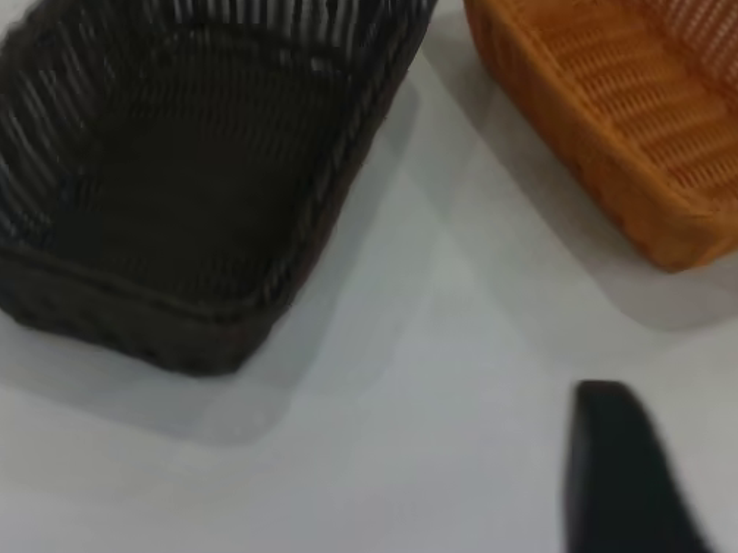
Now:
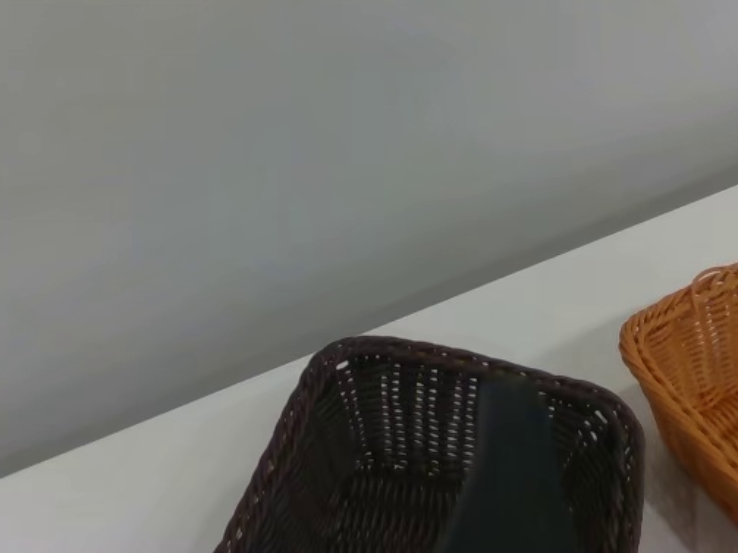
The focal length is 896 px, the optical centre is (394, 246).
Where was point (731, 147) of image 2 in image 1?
out of view
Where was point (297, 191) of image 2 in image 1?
out of view
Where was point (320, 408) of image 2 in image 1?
out of view
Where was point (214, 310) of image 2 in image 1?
out of view
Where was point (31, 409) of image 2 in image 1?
out of view
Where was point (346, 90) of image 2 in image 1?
out of view
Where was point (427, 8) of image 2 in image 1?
out of view
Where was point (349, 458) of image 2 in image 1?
[174, 21]
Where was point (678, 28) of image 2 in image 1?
out of view
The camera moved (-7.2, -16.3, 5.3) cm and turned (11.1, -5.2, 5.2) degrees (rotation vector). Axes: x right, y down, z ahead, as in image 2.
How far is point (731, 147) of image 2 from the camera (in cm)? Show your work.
In image 1: out of view, so can't triangulate
Estimated depth ≈ 91.8 cm
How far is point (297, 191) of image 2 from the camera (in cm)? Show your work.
In image 1: out of view, so can't triangulate
Estimated depth ≈ 68.7 cm
